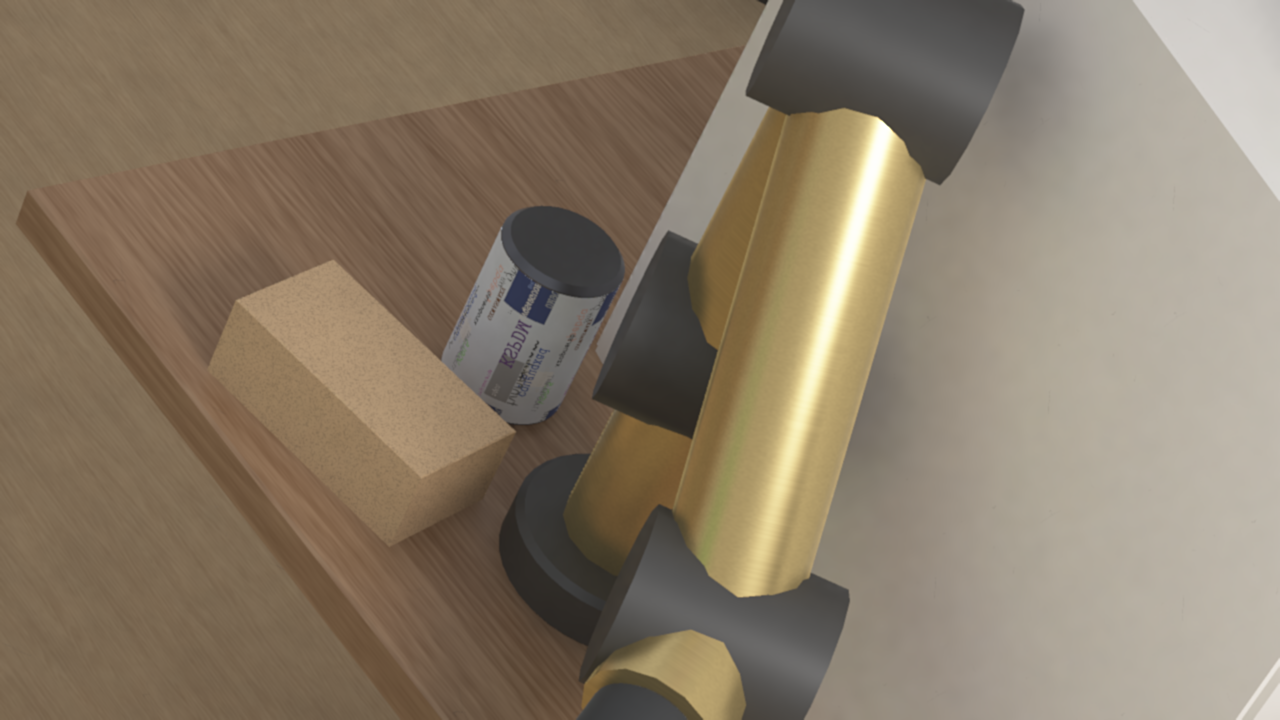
### distance camera the box at (360, 401)
Options: 6.5 ft | 14.3 ft
6.5 ft

### The surface at (565, 514) is how far from the camera?
Options: 3.4 ft | 6.6 ft
6.6 ft

### So which is further, the surface at (29, 667) or the can at (534, 312)?
Options: the can at (534, 312) | the surface at (29, 667)
the surface at (29, 667)

### What's the depth of the surface at (558, 308) in this frame?
Options: 6.7 ft | 4.2 ft | 17.6 ft | 10.9 ft
6.7 ft

